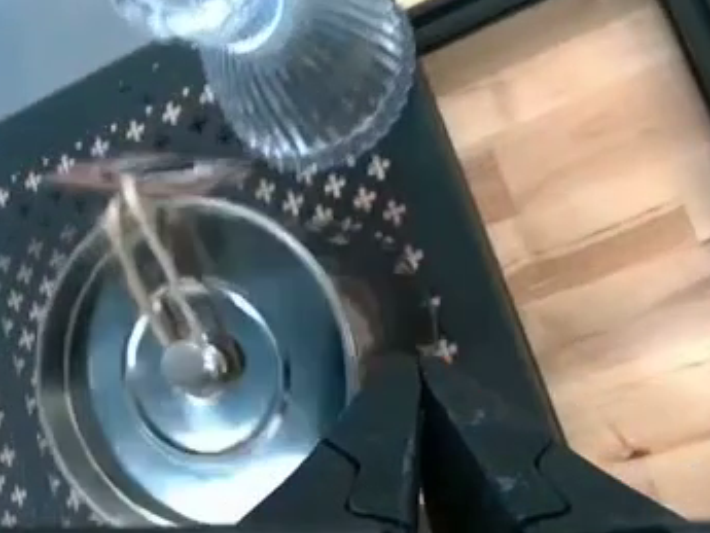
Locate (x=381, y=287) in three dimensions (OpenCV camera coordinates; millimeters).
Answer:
(9, 7, 215)

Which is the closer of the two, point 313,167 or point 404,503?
point 404,503

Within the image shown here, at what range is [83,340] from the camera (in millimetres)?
244

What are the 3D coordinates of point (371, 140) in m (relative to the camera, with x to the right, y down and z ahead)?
(0.005, -0.040, 0.212)

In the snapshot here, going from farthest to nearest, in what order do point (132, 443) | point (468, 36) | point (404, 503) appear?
point (468, 36) > point (132, 443) > point (404, 503)

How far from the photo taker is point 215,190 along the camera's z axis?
22.8 cm

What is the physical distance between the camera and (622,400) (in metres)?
0.315

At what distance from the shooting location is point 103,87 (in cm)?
24.4

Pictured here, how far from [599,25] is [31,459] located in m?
0.314

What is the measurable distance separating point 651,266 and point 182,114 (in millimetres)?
222

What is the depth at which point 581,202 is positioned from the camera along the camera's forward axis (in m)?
0.322

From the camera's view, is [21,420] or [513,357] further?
[21,420]

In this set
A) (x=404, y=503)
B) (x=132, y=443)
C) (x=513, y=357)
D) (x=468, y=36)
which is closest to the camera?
(x=404, y=503)

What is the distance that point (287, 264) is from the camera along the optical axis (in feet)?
0.721

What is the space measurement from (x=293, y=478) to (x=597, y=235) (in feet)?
0.935

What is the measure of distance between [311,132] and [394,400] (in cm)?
14.3

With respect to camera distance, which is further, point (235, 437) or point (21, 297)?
point (21, 297)

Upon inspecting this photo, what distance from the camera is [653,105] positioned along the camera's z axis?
1.026ft

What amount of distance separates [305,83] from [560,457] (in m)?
0.165

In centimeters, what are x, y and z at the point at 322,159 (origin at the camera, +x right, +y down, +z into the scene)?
(-1.0, -3.4, 21.5)

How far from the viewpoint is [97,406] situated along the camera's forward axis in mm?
241

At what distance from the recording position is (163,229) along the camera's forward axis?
23.4 cm

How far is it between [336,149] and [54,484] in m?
0.162
